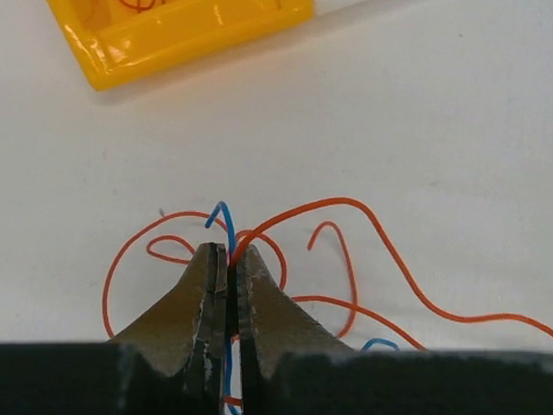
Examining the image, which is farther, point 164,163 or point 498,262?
point 164,163

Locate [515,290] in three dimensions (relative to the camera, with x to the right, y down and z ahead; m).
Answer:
(0.105, 0.037, 0.232)

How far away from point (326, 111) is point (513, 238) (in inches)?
4.26

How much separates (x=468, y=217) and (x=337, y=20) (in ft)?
0.42

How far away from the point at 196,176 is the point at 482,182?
0.14m

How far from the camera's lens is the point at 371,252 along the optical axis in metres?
0.24

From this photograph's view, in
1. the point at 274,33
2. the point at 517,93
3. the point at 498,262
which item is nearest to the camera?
the point at 498,262

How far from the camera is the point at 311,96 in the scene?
271 millimetres

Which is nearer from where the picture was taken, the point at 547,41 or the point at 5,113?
the point at 547,41

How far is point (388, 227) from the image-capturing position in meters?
0.25

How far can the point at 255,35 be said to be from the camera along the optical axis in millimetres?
259

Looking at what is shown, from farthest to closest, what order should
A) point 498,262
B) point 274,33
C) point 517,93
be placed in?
point 274,33 → point 517,93 → point 498,262

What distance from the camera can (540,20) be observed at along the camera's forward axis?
0.879 ft

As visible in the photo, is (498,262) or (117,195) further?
(117,195)

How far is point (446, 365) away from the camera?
35 mm

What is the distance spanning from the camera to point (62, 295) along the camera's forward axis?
0.840ft

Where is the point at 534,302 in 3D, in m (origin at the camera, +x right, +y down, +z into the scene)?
(0.112, 0.041, 0.229)

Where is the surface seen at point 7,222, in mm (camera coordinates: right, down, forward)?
(-151, 8, 272)

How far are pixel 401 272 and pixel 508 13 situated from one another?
5.92 inches

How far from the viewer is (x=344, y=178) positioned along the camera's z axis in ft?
0.84

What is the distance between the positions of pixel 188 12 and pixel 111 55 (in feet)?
0.15

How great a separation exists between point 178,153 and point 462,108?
14.8 cm

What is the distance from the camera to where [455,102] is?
10.25 inches
